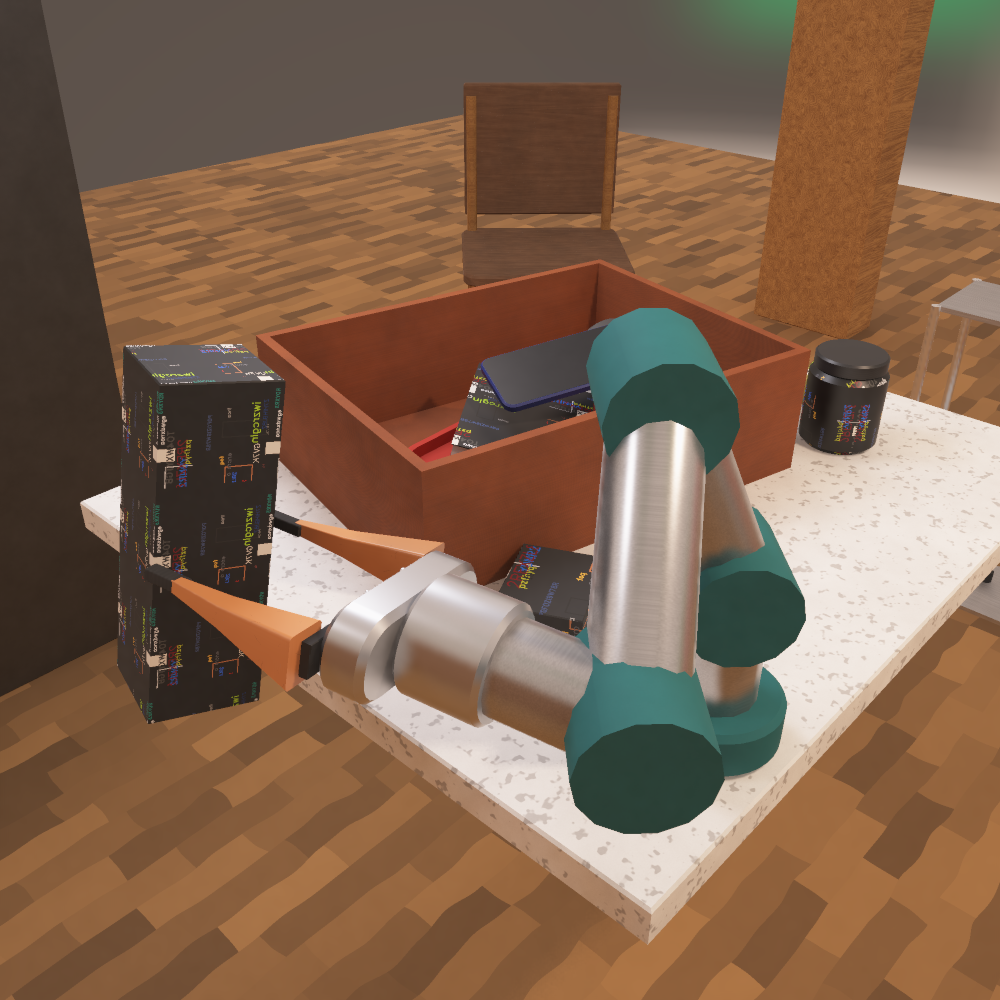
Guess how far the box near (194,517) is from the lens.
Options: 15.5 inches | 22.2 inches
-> 22.2 inches
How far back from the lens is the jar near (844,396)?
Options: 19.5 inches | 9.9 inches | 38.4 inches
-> 38.4 inches
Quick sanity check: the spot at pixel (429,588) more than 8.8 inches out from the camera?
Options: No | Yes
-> Yes
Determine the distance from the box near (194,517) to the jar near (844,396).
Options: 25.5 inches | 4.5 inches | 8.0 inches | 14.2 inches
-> 25.5 inches
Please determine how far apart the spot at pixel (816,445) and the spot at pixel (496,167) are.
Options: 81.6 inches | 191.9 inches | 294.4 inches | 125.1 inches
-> 81.6 inches
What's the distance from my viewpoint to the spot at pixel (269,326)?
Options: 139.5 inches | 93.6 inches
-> 139.5 inches
